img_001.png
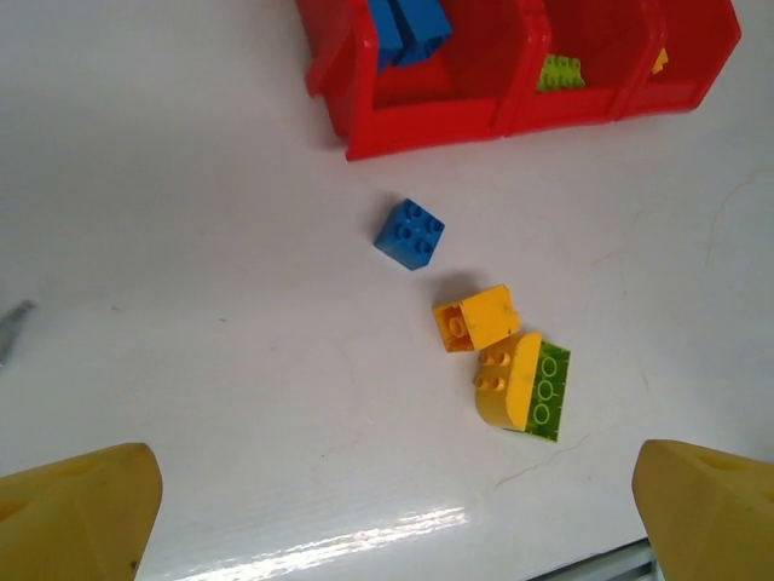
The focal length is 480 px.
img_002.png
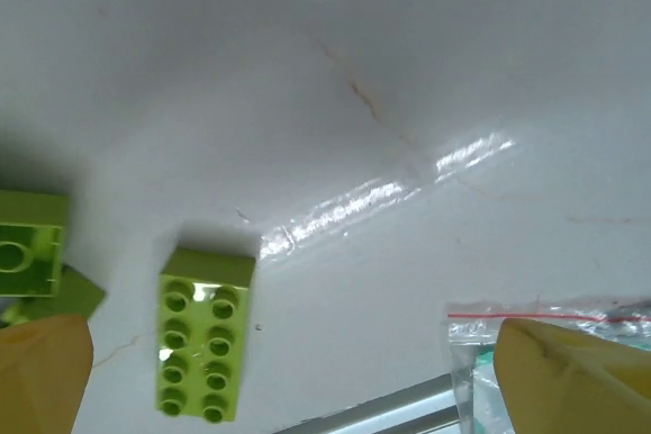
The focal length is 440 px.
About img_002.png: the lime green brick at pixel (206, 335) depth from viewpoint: 15.7cm.
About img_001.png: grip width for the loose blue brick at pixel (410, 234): 3.6cm.
